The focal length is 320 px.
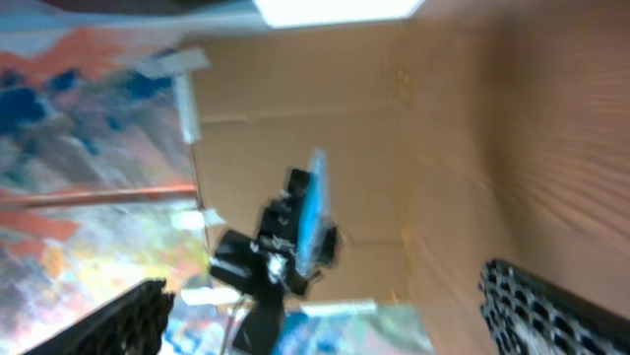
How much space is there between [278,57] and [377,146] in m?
0.353

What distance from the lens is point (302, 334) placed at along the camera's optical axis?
1027 mm

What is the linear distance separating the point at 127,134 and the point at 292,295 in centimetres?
71.3

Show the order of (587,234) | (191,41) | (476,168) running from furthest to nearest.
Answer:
1. (191,41)
2. (476,168)
3. (587,234)

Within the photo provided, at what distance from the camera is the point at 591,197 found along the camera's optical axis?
275 millimetres

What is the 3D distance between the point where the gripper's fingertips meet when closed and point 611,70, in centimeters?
30.4

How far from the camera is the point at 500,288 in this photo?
0.258 feet

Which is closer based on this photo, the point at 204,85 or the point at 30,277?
the point at 204,85

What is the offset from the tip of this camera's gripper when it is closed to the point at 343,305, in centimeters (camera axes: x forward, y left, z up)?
(89.5, -9.7, -36.6)

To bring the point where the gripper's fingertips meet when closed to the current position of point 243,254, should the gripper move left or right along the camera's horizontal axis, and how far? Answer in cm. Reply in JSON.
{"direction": "left", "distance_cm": 8.9}

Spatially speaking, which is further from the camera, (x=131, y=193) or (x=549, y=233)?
(x=131, y=193)

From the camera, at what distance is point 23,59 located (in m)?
0.838

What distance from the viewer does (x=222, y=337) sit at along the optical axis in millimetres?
1008

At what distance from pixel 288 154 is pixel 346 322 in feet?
1.870

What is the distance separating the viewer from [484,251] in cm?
46.9

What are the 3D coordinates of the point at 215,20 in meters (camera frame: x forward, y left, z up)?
(0.807, 0.246, 0.395)

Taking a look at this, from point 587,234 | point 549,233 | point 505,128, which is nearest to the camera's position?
point 587,234

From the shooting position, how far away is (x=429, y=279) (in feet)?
2.432

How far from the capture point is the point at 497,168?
0.421 meters

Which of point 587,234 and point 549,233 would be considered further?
point 549,233

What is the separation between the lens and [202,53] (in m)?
0.825

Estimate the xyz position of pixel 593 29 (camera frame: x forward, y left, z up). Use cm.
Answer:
(26.2, -23.2, 12.1)

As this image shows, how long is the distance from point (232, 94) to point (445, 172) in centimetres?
56.3

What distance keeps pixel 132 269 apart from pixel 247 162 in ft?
1.625

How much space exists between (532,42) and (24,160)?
1195 mm

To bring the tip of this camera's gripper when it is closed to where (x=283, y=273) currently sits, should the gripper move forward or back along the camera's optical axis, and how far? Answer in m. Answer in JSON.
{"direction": "forward", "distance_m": 0.289}

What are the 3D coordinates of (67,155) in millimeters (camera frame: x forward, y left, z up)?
(891, 689, 58)
